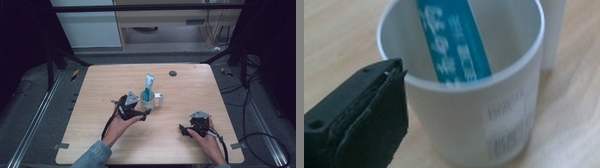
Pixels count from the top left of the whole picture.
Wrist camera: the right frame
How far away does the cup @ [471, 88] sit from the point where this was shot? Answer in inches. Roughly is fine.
6 in

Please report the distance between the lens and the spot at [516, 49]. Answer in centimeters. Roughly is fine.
20 cm

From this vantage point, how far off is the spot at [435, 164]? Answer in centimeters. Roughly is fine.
21 cm

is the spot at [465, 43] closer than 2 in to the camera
nope

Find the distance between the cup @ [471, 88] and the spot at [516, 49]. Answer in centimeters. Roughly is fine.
7 cm

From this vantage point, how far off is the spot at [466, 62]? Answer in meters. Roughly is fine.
0.15 m

